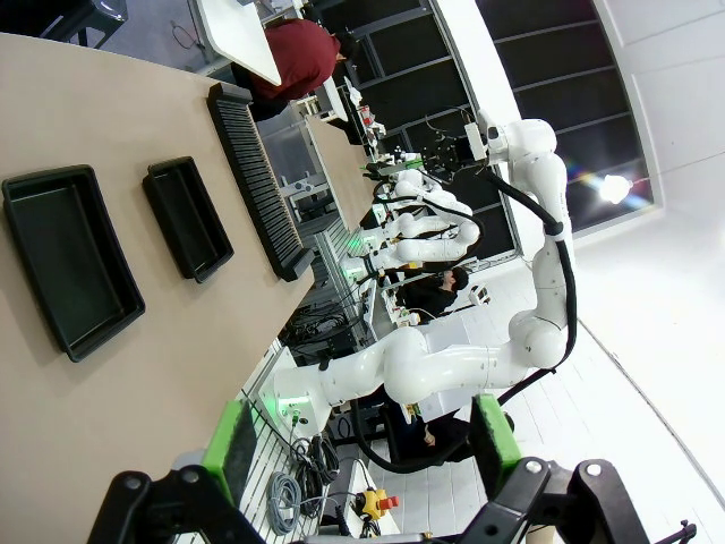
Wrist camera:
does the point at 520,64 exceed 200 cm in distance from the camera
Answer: yes
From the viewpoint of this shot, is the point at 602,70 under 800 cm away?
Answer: yes
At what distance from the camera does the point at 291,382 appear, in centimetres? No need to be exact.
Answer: Estimated at 99 cm.
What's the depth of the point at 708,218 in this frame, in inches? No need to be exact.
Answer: Looks like 140 in.
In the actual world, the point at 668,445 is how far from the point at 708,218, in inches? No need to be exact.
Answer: Somewhere around 124 in.
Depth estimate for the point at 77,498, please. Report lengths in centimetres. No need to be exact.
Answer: Looks like 28 cm.
